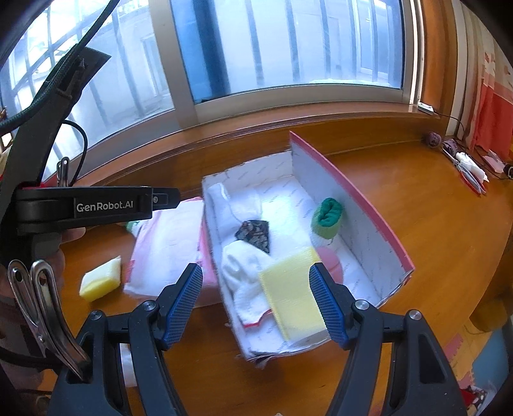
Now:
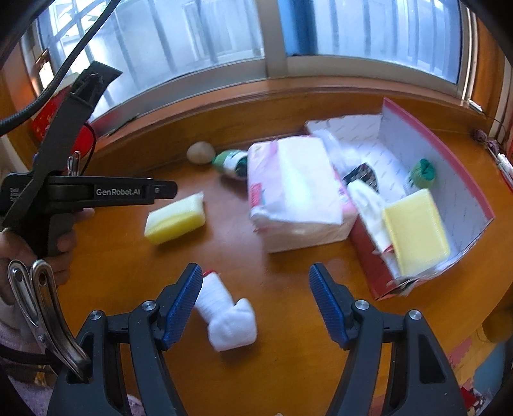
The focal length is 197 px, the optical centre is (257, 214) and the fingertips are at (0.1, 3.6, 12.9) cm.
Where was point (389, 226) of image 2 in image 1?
[266, 290]
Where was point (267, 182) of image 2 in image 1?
[139, 258]
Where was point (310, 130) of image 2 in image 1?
[204, 188]
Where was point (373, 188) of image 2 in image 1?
[259, 245]
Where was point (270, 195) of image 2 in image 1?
[137, 272]
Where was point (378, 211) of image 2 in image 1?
[255, 274]
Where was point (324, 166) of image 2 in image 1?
[192, 235]
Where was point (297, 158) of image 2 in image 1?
[171, 229]
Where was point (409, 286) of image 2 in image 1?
[262, 361]
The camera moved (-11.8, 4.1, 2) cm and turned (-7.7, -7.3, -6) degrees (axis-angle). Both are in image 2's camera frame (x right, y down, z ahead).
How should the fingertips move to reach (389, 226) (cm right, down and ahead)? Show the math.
In image 1: (266, 290)
Lens distortion: too large to triangulate
Depth: about 18.2 cm
Right of the camera: about 14.5 cm
Down from the camera: about 1.3 cm
Offset = (right, down, depth) - fingertips = (14.5, 1.3, 18.2) - (0.1, 3.6, 12.9) = (14.4, -2.3, 5.3) cm
Between the fingers? no
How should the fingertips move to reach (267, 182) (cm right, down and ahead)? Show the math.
In image 1: (139, 258)
Lens distortion: too large to triangulate
Depth: about 18.2 cm
Right of the camera = (x - centre x) * depth / focal length = (267 - 257) * 18.2 / 197 = 0.9 cm
Down from the camera = (y - centre y) * depth / focal length = (182 - 214) * 18.2 / 197 = -3.0 cm
Offset = (right, down, depth) - fingertips = (0.9, -3.0, 18.2) - (0.1, 3.6, 12.9) = (0.8, -6.6, 5.3) cm
Between the fingers? no
